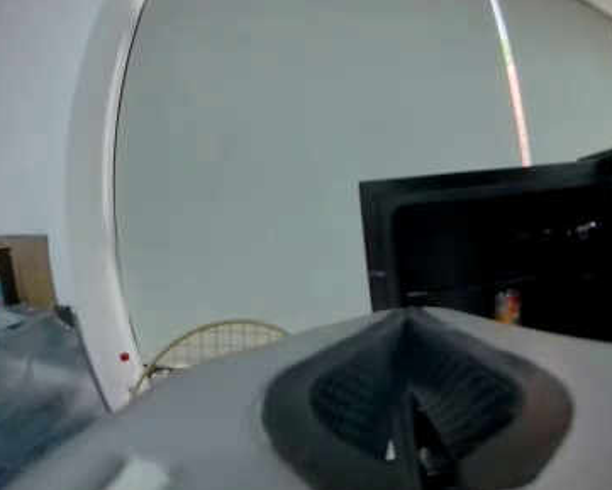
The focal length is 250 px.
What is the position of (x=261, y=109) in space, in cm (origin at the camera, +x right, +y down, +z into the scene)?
(-16.4, -42.8, 78.5)

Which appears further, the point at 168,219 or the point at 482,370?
the point at 168,219

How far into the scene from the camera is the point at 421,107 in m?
0.756

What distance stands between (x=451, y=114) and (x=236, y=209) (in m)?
0.837

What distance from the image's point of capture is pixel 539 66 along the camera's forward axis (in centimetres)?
67.2

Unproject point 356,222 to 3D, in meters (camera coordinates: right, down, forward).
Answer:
(0.164, -0.070, 0.839)

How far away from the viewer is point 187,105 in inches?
31.29

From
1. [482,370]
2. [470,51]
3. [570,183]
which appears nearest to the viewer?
[482,370]

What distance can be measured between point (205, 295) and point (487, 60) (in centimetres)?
142.2

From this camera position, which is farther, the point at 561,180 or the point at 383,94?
the point at 383,94

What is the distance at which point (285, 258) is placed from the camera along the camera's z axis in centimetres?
86.9

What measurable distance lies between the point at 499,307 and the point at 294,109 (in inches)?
32.21

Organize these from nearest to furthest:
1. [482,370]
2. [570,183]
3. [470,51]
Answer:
1. [482,370]
2. [570,183]
3. [470,51]

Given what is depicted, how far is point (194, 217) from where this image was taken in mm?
857

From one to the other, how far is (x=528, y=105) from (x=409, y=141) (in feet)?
2.121

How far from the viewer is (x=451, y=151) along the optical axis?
2.558 ft

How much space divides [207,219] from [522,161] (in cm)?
123.6

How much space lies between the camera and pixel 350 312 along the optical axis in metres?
0.899

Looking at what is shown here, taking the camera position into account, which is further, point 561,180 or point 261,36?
point 261,36

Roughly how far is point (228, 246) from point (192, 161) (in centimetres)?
29.4

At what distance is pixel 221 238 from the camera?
2.838 feet

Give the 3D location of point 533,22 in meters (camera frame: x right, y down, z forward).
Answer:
(1.074, -1.103, 0.623)

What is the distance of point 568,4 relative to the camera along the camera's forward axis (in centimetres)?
54.5
